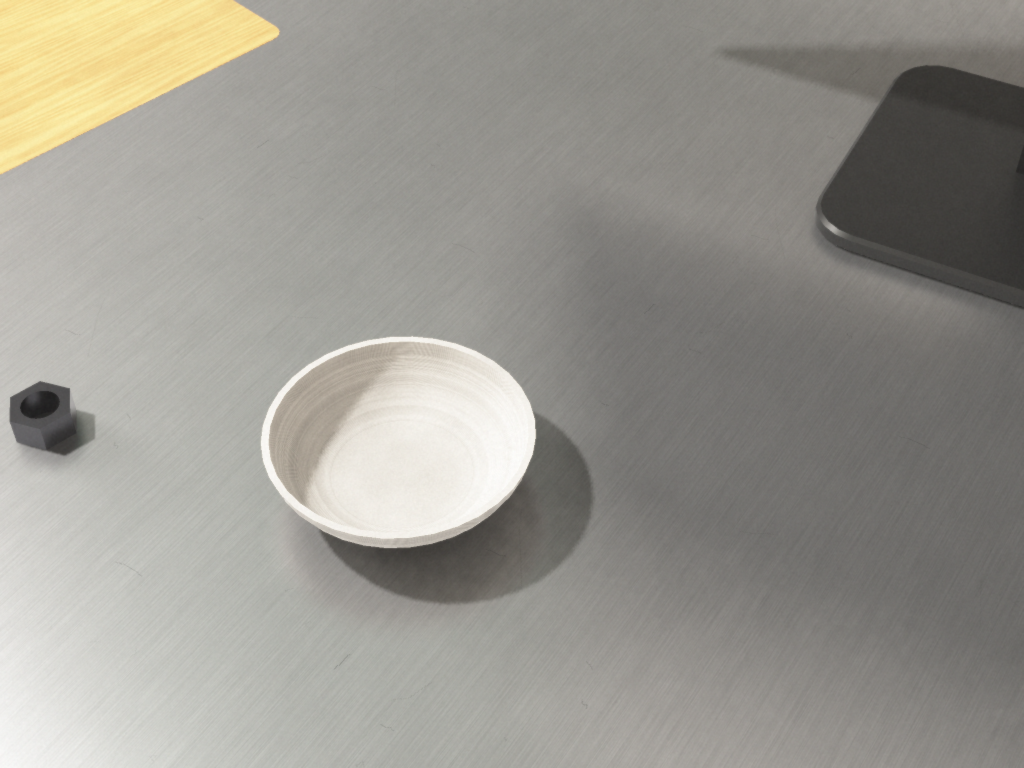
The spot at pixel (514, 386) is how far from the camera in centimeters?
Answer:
Roughly 63.6 centimetres.
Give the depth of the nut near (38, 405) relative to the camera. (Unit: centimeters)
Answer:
Roughly 66.2 centimetres.
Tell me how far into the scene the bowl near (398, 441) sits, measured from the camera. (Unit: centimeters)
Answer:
Roughly 64.9 centimetres.
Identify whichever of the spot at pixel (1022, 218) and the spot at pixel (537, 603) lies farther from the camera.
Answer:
The spot at pixel (1022, 218).
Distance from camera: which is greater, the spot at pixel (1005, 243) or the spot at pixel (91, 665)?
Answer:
The spot at pixel (1005, 243).
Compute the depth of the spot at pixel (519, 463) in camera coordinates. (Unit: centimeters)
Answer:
Roughly 61.5 centimetres.
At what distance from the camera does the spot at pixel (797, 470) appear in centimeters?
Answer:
Roughly 64.2 centimetres.
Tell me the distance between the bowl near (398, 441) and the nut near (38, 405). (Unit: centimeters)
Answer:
Roughly 16.1 centimetres.
